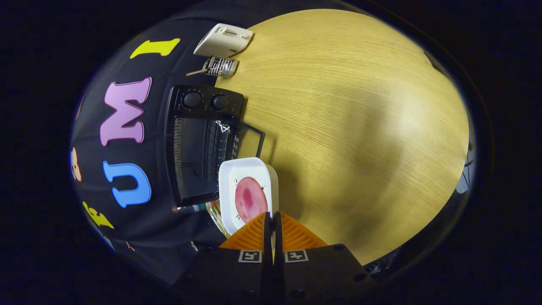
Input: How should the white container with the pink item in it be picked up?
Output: Grip it gently by the rim and keep it level so the contents don't slide out.
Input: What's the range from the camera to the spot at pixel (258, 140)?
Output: ~305 mm.
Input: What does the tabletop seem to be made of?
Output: It seems to be made of light wood or a wood-look laminate.
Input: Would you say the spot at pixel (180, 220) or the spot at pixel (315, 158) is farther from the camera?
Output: The spot at pixel (180, 220).
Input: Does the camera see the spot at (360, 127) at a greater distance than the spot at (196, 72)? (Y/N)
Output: N.
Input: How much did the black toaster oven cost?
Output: Can't tell from the photo.
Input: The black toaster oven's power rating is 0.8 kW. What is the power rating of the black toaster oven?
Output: 0.8 kW
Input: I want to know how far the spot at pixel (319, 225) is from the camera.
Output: ~227 mm.
